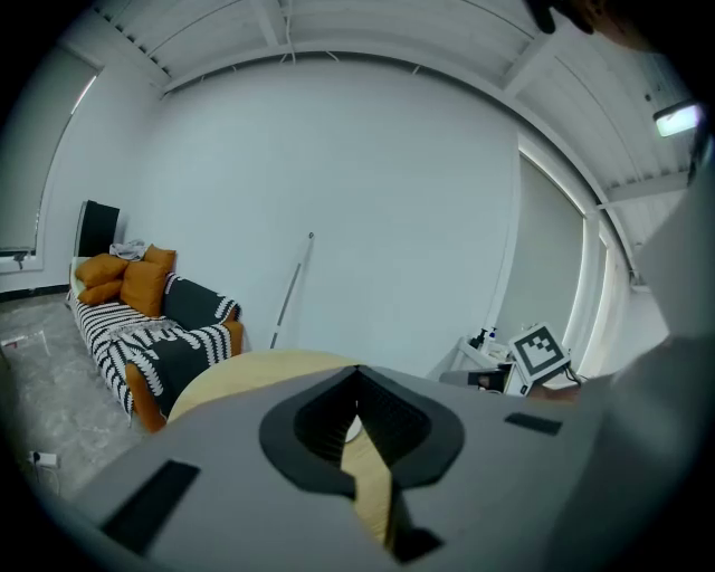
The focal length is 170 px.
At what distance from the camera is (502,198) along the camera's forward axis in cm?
81.9

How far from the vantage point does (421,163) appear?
2.647 ft

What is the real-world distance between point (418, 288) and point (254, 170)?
1193 millimetres

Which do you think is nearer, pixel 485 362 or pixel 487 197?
pixel 485 362

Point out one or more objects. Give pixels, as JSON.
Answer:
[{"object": "plate", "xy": [353, 430]}]

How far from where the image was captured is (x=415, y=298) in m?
0.88

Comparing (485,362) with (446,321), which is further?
(446,321)

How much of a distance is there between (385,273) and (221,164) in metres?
1.30

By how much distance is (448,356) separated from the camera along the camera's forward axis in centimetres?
91.2

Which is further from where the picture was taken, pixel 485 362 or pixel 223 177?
pixel 223 177

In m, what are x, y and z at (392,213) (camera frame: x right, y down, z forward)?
(0.183, -0.375, 0.838)

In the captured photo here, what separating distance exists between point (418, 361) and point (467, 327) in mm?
359

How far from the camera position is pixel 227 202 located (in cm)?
82.9

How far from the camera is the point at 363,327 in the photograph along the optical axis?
2.930 ft

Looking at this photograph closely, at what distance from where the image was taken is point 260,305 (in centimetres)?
88.8

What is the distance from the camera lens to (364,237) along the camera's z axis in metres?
0.85

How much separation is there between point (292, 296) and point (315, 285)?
0.15 meters

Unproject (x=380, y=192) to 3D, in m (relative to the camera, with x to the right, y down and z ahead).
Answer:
(0.120, -0.493, 0.828)
